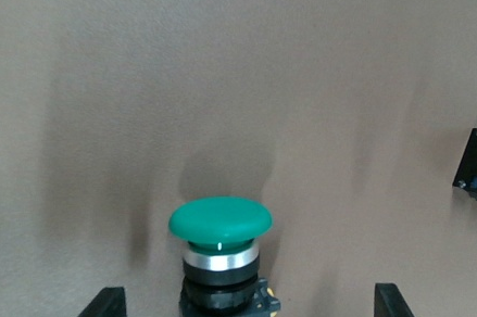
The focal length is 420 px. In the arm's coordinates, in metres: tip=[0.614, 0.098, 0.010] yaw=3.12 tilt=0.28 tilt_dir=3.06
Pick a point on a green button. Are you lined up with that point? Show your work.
Green button: pixel (216, 220)
Where the gripper would land: (253, 294)
Offset right in the picture: about -0.015 m
Offset up in the picture: about 0.033 m
Picture right, in the arm's axes = (cos(yaw), sin(yaw)) = (cos(3.12), sin(3.12)) = (-1.000, 0.022)
Picture up, in the arm's axes = (-sin(yaw), cos(yaw)) = (-0.022, -1.000)
Move = offset right * picture right + offset up * picture up = -0.015 * (-1.000, 0.022) + 0.033 * (-0.022, -1.000) = (0.014, -0.033) m
Goal = tip + move = (0.614, 0.098) + (0.014, -0.033) = (0.628, 0.065) m
Length of the move = sqrt(0.014^2 + (-0.033)^2) = 0.036 m
Lined up (within 0.02 m)? 0.036 >= 0.02, so no
